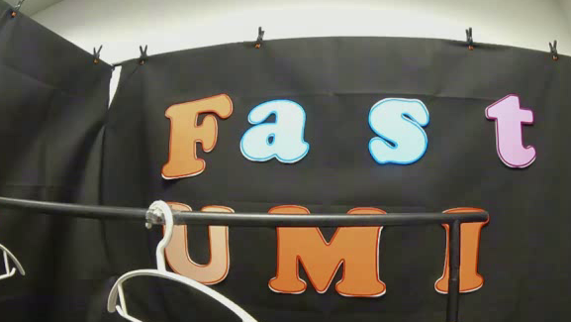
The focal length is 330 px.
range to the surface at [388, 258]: 35.0 in
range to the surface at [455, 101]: 39.3 in
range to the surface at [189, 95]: 47.6 in
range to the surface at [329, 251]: 36.4 in
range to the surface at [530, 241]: 31.3 in
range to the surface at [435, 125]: 38.8 in
